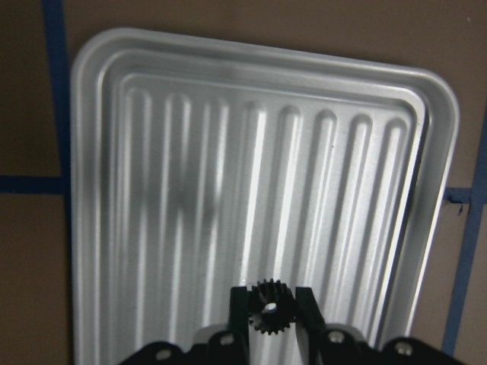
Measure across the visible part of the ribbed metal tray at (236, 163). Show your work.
Actual size ≈ 21.9 cm
Edges: (72, 196), (440, 196)
Size in pixels = 440 - 72 = 368 px
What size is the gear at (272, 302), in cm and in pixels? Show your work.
Actual size ≈ 2.3 cm
Edges: (272, 279), (272, 332)
Size in pixels = 332 - 279 = 53 px
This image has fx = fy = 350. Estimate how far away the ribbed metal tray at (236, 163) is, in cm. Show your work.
Depth = focal length * actual size / size in pixels = 350 * 21.9 / 368 = 20.8 cm
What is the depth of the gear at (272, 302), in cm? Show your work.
Depth = focal length * actual size / size in pixels = 350 * 2.3 / 53 = 15.2 cm
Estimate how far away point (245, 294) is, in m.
0.144
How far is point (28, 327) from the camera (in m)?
0.225
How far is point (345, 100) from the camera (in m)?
0.203
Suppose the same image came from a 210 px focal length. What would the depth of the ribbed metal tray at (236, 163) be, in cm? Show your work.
Depth = focal length * actual size / size in pixels = 210 * 21.9 / 368 = 12.5 cm
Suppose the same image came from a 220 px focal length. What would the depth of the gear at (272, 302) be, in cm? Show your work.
Depth = focal length * actual size / size in pixels = 220 * 2.3 / 53 = 9.5 cm
